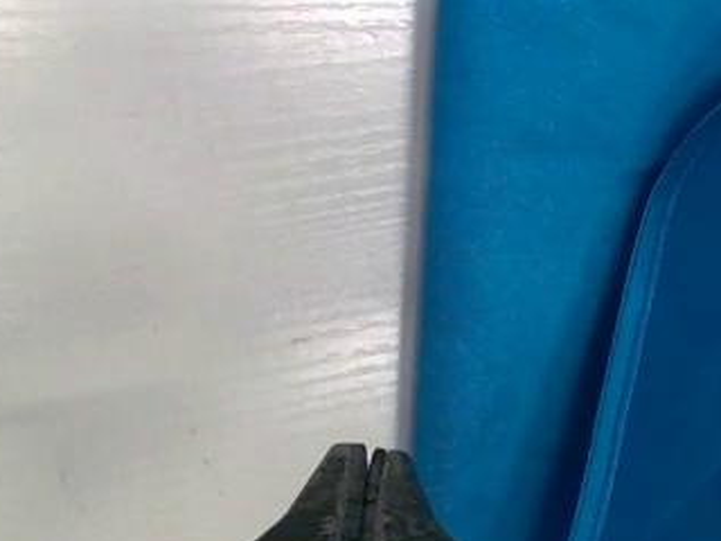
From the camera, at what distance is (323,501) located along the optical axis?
0.11m

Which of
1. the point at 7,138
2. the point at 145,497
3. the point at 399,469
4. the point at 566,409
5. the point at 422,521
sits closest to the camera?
the point at 422,521

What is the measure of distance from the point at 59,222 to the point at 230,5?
0.196ft

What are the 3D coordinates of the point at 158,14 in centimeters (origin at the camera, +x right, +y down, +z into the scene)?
(-4.2, -5.4, 19.5)

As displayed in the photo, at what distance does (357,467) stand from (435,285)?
3.94 inches

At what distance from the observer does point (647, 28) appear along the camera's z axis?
9.01 inches

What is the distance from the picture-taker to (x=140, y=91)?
19.7cm

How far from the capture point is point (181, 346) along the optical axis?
0.21 m

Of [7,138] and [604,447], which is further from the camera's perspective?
[604,447]

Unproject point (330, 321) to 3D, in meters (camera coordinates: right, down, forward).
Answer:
(-0.007, 0.013, 0.219)

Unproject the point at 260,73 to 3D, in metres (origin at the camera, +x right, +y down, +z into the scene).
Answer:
(-0.022, -0.043, 0.204)

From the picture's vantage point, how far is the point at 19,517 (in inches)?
8.02

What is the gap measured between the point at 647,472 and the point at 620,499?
0.038ft

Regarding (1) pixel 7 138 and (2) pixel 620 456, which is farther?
(2) pixel 620 456

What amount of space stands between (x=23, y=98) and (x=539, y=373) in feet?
0.47

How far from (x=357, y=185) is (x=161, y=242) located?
4.8 cm

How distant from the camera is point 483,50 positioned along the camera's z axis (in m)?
0.22

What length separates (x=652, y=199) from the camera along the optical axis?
238 mm

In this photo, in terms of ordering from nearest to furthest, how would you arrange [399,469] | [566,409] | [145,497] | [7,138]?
[399,469]
[7,138]
[145,497]
[566,409]

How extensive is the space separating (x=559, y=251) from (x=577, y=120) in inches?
1.33

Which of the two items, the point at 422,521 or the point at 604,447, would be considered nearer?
the point at 422,521

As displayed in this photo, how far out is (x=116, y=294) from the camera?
202mm

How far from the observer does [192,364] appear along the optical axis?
210 mm
